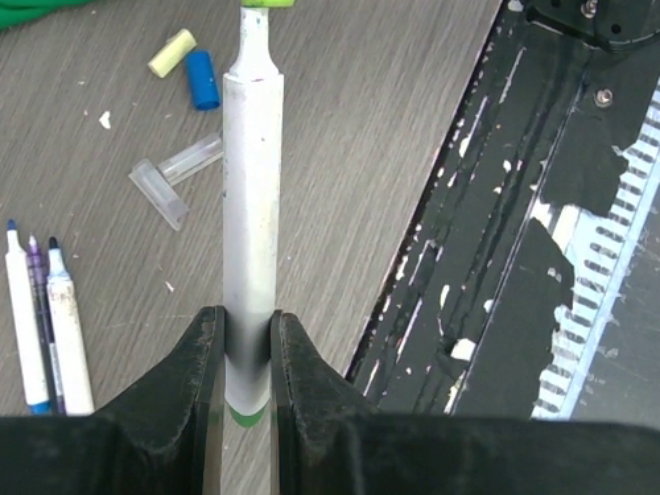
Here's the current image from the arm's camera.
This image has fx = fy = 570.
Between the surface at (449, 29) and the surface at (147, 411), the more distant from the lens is the surface at (449, 29).
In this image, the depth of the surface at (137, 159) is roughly 0.326 m.
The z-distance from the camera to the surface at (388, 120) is 0.354 m.
